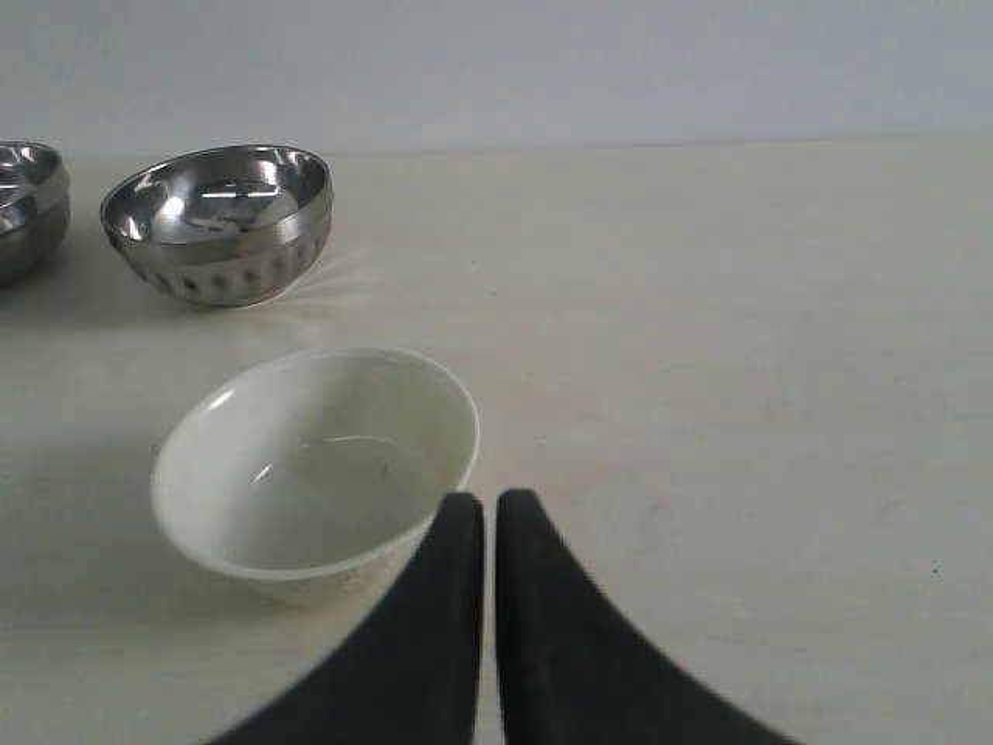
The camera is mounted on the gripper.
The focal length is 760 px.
sensor-to-white bowl at (307, 472) distance	36 cm
left/right shift for the white bowl at (307, 472)	left: 8 cm
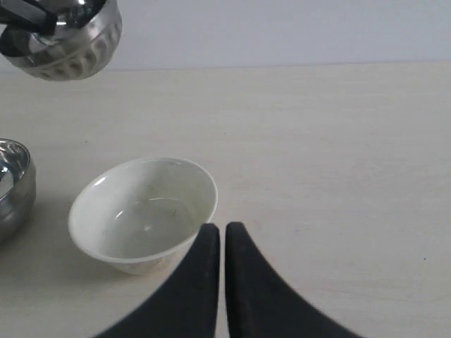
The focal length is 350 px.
sensor-to-white bowl at (144, 209) distance	36 cm
left/right shift for the white bowl at (144, 209)	left: 8 cm
